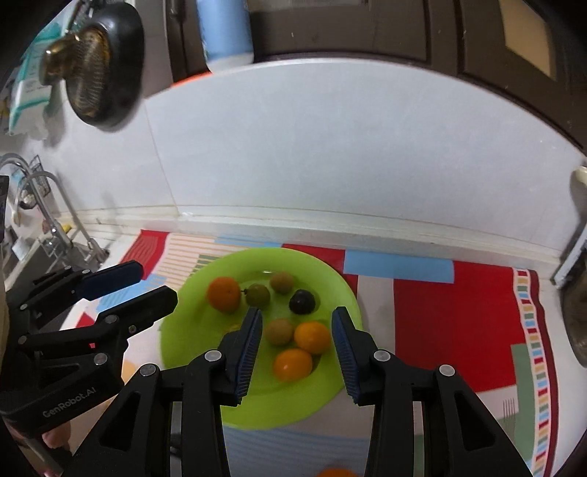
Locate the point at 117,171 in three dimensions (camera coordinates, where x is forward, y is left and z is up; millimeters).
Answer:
(300, 332, 150)

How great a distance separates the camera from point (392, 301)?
24.7 centimetres

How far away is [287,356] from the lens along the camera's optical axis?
0.180m

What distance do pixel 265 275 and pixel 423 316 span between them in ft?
0.651

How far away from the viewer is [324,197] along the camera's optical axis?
270 mm

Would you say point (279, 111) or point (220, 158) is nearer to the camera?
point (279, 111)

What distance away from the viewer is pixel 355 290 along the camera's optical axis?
26.4cm

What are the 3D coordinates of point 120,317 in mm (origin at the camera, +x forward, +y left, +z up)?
(83, 87, -32)

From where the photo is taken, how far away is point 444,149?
187mm

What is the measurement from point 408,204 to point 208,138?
259mm

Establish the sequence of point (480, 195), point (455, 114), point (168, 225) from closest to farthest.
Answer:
1. point (455, 114)
2. point (480, 195)
3. point (168, 225)

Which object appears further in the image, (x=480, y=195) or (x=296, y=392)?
(x=480, y=195)

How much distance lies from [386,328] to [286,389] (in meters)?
0.123

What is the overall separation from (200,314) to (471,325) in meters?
0.328

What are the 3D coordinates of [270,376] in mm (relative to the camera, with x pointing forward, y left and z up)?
(192, 25, -118)

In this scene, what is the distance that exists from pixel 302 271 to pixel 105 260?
40.9 centimetres

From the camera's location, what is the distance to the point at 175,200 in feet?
1.067

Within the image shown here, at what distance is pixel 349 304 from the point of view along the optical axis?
0.229 meters

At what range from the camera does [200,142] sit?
0.245 meters

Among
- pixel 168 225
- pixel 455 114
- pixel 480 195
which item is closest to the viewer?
pixel 455 114

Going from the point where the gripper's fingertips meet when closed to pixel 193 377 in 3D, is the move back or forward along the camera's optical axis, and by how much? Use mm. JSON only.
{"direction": "back", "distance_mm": 68}

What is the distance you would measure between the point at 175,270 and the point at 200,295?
0.087 m

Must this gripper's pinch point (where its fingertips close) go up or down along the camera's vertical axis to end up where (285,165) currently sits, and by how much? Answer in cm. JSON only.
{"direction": "up", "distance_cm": 13.8}

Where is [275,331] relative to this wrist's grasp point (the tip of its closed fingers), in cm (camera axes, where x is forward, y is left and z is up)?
(7.8, 2.2, -3.9)

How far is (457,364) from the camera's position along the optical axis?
0.177 meters

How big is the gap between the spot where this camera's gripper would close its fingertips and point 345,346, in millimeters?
46

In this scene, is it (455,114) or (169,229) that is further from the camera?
(169,229)
